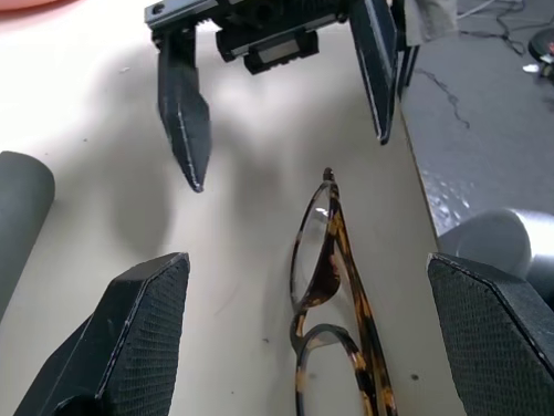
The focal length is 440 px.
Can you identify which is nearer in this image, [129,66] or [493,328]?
[493,328]

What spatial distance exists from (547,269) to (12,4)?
47.5 cm

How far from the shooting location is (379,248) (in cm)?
18.9

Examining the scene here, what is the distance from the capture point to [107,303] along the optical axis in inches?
2.87

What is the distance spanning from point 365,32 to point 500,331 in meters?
0.137

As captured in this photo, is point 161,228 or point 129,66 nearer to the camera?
point 161,228

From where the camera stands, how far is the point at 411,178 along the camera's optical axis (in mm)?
221

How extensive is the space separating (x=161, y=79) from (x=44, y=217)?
0.084 meters

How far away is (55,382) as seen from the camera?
59 mm

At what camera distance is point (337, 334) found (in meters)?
0.162

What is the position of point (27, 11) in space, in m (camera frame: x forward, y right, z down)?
(0.362, -0.209, -0.164)

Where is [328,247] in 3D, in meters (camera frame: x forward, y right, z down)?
(0.189, 0.022, 0.017)

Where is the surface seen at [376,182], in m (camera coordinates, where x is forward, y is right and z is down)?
(0.218, 0.049, -0.013)

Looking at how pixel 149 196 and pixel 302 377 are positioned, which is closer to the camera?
pixel 302 377

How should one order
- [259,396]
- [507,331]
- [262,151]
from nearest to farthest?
[507,331]
[259,396]
[262,151]

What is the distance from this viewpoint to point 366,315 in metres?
0.166

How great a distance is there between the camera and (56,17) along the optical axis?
35.5cm

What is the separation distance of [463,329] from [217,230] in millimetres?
127

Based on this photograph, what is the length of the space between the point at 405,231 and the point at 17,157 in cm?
17.6

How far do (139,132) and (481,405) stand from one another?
0.219 m

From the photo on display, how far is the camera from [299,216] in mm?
202

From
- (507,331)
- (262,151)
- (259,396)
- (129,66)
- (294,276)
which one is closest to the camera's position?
(507,331)

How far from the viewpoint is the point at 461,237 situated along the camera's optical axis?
1.265 feet
